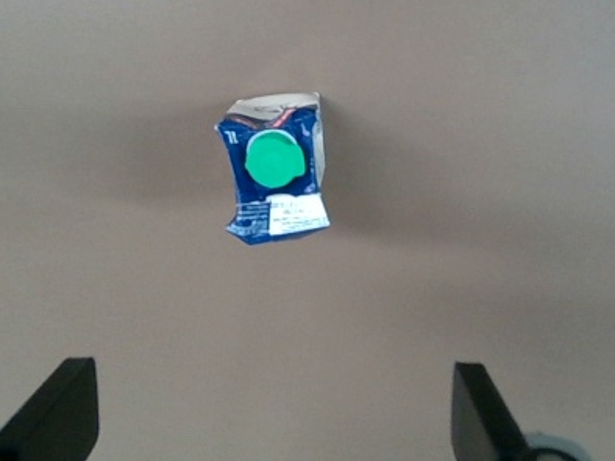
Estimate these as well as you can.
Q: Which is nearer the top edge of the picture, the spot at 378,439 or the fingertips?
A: the fingertips
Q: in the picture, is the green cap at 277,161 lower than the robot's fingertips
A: no
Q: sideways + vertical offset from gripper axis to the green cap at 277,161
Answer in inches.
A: 0.5 inches left / 1.4 inches up
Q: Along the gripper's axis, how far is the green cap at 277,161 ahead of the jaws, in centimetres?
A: ~19.7 centimetres
